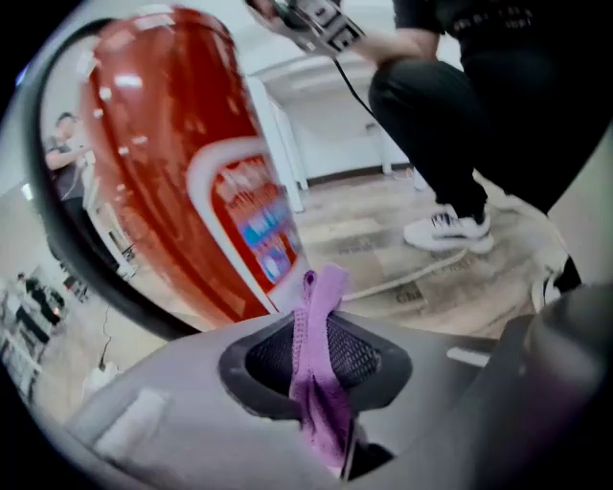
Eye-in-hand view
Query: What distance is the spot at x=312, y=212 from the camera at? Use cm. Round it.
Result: around 76cm
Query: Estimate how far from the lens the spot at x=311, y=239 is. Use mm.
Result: around 550mm
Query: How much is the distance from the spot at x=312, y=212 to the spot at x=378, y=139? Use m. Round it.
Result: around 0.85m
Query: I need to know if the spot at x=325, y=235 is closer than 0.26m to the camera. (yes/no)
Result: no
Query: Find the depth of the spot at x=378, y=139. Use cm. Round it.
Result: around 92cm
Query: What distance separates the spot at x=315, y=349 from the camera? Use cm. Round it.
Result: around 9cm
